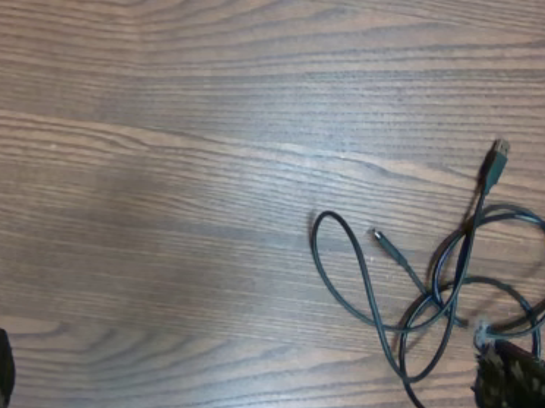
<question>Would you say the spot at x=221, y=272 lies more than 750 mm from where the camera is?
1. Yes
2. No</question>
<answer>2</answer>
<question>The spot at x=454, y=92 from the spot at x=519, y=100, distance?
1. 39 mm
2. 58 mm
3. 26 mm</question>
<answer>2</answer>
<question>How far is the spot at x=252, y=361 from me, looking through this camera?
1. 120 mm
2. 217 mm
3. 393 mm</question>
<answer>3</answer>
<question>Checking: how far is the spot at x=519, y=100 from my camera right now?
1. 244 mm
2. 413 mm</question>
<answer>2</answer>
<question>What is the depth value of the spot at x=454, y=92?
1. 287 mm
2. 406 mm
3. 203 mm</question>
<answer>2</answer>
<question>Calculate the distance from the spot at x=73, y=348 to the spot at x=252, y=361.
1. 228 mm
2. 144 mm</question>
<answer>2</answer>
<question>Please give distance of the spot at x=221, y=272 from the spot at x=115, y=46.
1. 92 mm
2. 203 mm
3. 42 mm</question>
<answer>2</answer>
